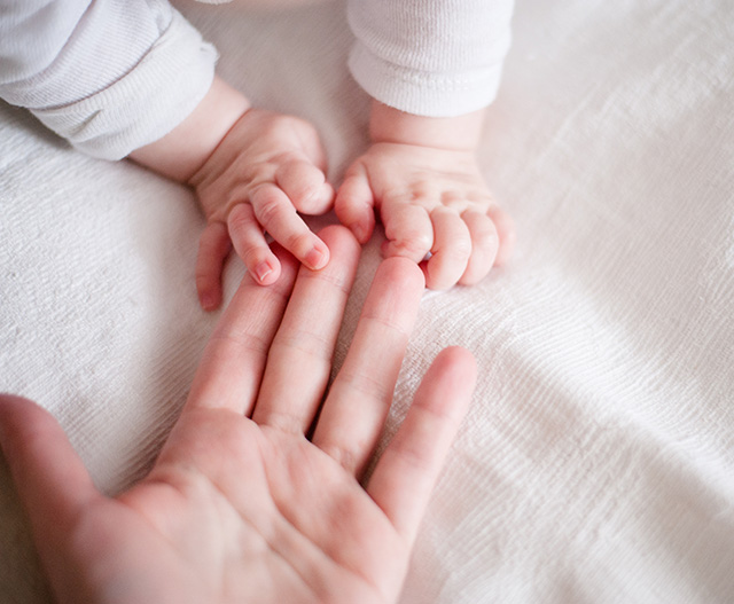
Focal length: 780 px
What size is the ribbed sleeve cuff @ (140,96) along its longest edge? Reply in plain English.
Roughly 58 mm at its longest.
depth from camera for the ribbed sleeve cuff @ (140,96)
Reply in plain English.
263 mm or so.
